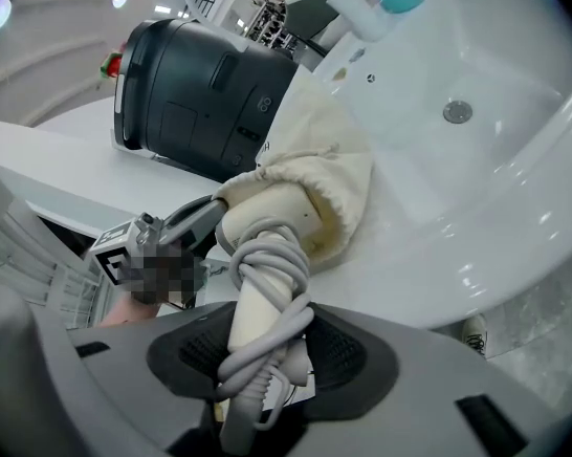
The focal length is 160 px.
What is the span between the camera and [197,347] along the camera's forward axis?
6.0cm

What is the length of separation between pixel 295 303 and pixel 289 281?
1.7cm

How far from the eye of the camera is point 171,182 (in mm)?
466

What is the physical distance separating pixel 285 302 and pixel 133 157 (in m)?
0.708

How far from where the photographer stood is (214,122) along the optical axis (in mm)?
450

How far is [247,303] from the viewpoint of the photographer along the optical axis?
9.6 cm

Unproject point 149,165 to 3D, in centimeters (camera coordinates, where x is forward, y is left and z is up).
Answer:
(43.5, 49.9, 23.3)

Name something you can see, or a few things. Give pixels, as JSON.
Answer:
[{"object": "grey cord", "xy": [266, 264]}]

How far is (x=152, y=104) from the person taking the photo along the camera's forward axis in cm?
33.9

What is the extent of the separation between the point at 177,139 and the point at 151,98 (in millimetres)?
183

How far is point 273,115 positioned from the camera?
18.50 inches

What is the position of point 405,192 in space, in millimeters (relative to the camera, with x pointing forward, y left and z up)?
(155, -137, 40)

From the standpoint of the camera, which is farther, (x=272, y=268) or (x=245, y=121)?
(x=245, y=121)

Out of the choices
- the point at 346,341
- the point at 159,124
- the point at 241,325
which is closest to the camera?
the point at 346,341

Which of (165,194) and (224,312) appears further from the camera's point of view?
(165,194)

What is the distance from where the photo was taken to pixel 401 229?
0.146 meters

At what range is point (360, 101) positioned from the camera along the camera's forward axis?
0.225m

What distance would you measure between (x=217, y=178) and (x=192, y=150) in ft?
0.535
